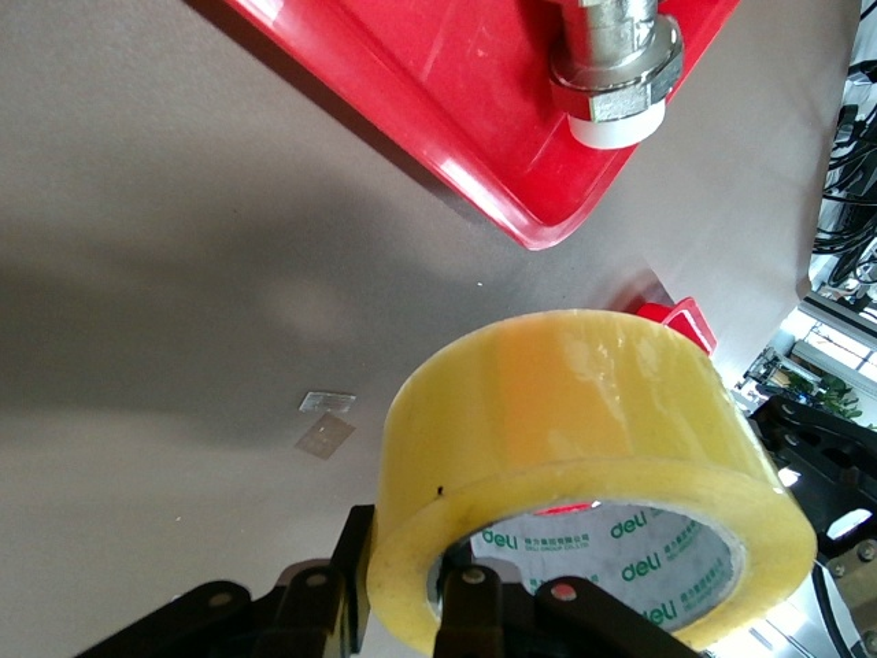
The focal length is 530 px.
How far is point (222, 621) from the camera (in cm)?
10.4
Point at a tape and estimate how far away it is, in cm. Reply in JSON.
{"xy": [595, 414], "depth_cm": 10.6}
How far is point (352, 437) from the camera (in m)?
0.293
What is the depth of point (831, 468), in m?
0.251
